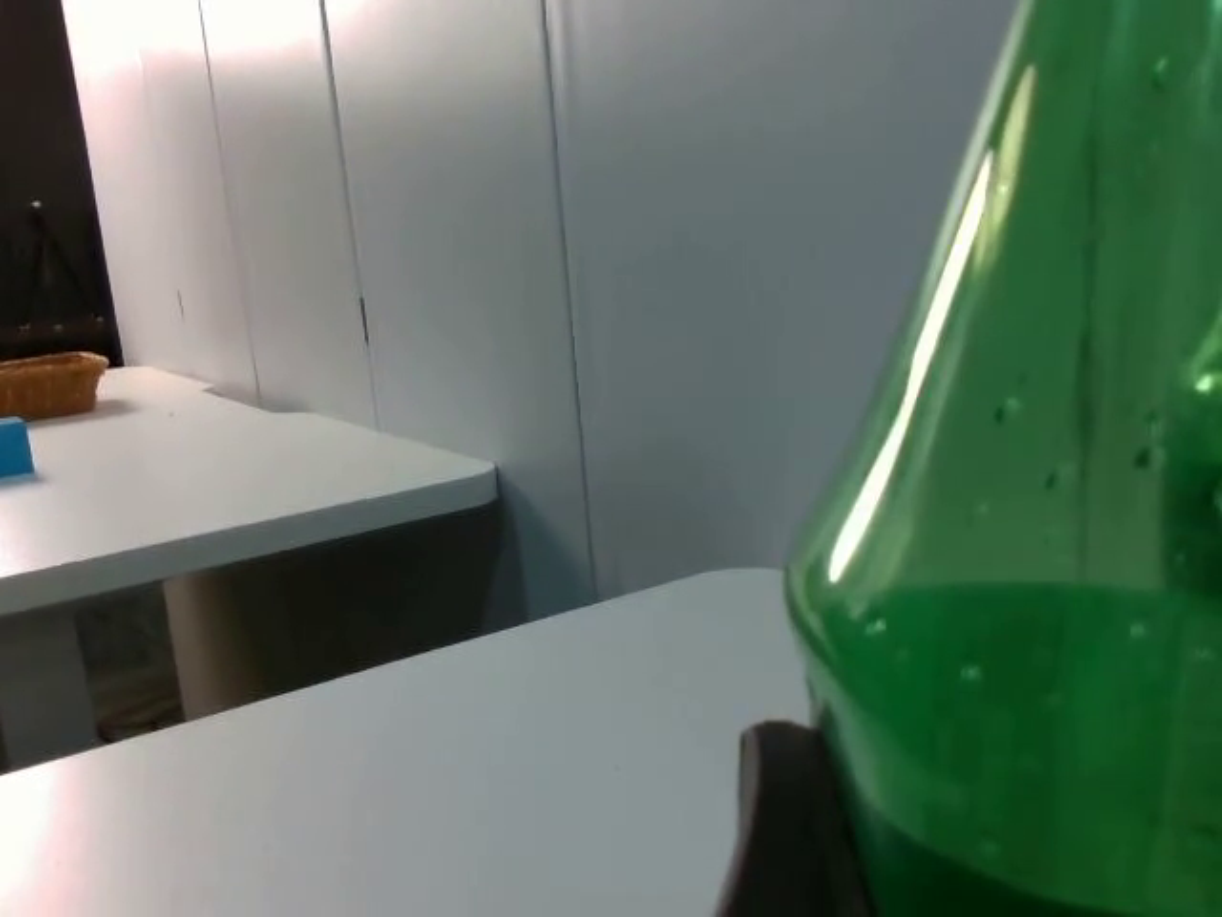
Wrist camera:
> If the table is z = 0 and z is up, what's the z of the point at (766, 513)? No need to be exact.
Approx. 0.02 m
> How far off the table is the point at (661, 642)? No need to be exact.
Approx. 0.00 m
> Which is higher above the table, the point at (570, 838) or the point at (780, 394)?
The point at (780, 394)
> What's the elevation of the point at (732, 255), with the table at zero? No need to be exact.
Approx. 0.17 m
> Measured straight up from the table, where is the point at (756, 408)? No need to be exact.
Approx. 0.08 m
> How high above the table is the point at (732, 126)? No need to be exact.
Approx. 0.24 m
